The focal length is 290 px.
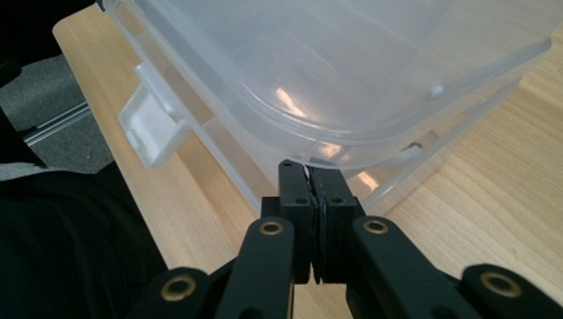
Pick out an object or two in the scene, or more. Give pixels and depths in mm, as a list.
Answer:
- latch (156, 129): 224 mm

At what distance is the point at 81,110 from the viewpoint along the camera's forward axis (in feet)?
4.150

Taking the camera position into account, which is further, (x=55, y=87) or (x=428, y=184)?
(x=55, y=87)

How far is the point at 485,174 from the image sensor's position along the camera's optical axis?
0.244 metres

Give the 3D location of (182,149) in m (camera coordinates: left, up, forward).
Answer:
(0.101, 0.010, 0.297)

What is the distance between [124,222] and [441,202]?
32.2cm

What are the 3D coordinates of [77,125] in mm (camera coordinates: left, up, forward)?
(867, 145, 1222)

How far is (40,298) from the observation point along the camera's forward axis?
217 mm

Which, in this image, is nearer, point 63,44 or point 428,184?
point 428,184

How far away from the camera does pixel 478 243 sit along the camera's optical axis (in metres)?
0.218

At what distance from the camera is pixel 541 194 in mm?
230

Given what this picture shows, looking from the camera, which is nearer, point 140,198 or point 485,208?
point 485,208

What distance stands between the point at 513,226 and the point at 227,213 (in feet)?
0.752

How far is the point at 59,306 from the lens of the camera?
0.727ft

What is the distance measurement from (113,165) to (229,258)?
0.259 metres

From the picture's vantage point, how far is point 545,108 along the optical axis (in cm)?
27.0

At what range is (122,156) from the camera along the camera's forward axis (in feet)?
0.991

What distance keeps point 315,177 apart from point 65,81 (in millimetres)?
1682
